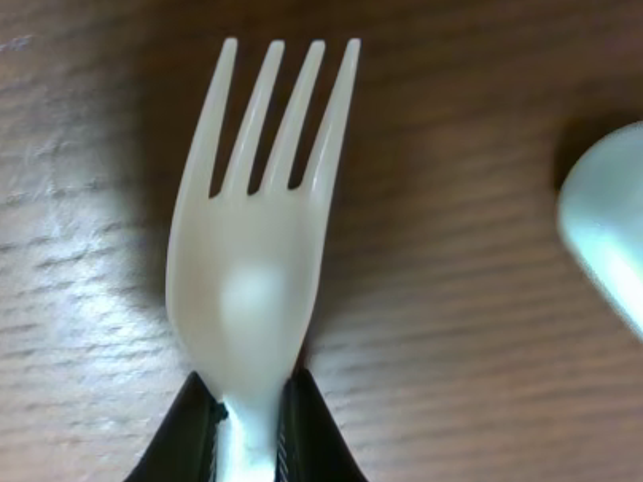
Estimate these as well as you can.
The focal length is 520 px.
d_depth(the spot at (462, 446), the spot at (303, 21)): 0.04 m.
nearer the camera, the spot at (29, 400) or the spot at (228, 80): The spot at (228, 80).
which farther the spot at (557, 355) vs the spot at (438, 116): The spot at (557, 355).
